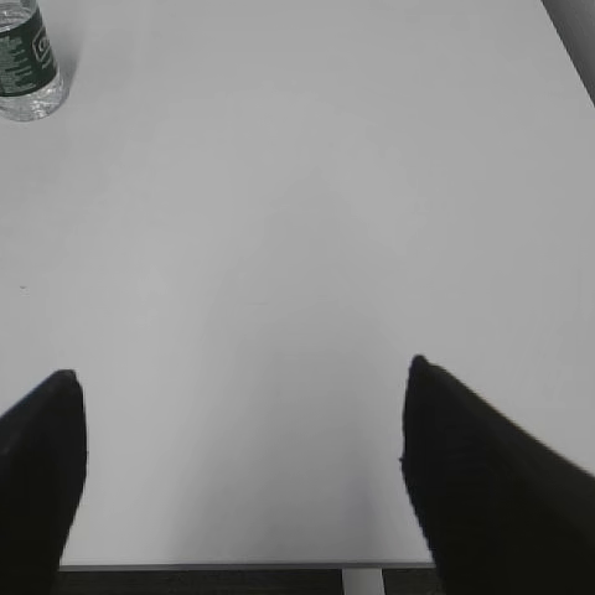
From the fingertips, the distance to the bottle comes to 15.9 inches.
